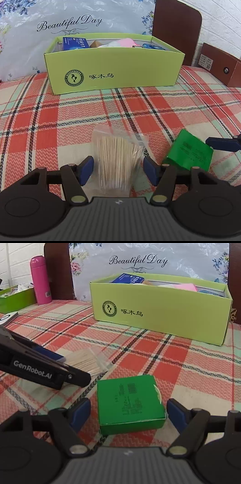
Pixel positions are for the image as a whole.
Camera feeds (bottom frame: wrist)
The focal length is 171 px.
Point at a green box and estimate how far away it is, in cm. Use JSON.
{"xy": [131, 403], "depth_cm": 14.3}
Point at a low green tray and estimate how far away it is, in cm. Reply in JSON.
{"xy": [10, 300], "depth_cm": 49.1}
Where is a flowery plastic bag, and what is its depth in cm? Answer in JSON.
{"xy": [150, 250], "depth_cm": 37.2}
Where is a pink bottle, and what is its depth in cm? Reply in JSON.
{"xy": [40, 279], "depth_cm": 52.5}
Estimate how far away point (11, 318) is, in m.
0.423
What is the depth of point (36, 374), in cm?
11.9
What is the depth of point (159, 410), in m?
0.136
